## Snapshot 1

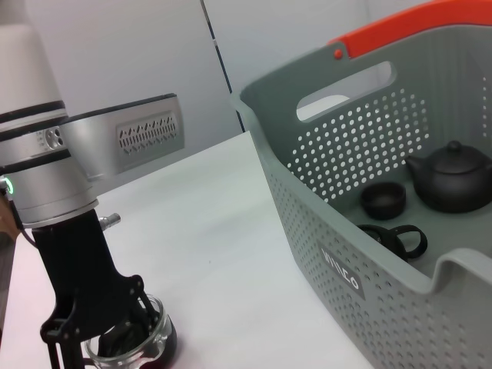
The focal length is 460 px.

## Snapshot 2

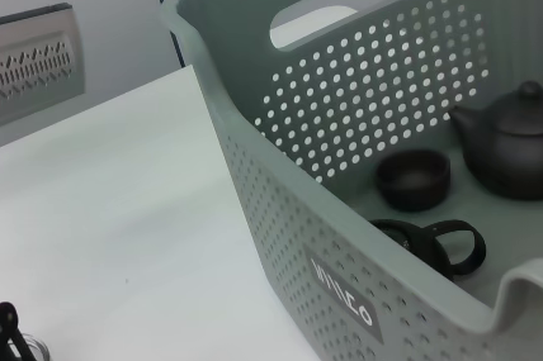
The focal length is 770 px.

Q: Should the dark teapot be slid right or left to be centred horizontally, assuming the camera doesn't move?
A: Left.
